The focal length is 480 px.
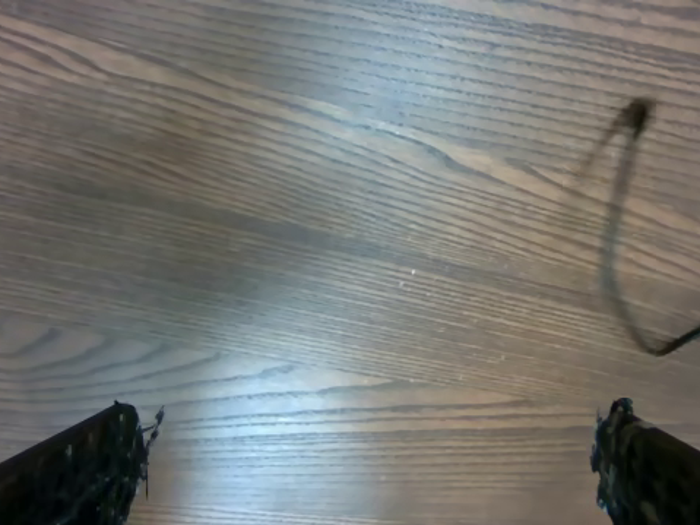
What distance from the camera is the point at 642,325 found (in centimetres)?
34.6

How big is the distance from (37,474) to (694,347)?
43.3cm

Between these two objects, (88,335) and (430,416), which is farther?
(430,416)

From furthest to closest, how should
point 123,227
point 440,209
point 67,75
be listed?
point 440,209 > point 123,227 > point 67,75

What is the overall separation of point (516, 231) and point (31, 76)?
0.287m

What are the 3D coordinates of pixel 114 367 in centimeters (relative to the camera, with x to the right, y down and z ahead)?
(-14.5, 6.5, 30.0)

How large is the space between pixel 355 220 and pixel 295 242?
0.127ft

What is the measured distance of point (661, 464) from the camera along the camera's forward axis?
0.075m

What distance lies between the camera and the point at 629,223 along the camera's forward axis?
1.043ft

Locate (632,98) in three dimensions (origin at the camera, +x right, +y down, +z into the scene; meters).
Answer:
(0.181, -0.105, 0.292)

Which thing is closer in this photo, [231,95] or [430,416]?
[231,95]

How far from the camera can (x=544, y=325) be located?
0.334 m

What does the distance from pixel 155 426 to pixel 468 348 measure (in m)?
0.216

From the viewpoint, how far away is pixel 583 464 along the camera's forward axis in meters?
0.379

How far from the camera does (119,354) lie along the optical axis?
298 mm

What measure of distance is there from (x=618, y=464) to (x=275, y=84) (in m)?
0.241

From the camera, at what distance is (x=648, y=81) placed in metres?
0.290

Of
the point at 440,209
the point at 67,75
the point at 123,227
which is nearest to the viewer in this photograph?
the point at 67,75

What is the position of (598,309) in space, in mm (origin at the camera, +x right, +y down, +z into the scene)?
(182, 34, 336)

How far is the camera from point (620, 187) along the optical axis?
309mm

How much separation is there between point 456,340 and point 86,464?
275 mm

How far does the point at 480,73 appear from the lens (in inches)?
10.85

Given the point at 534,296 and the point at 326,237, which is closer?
the point at 326,237
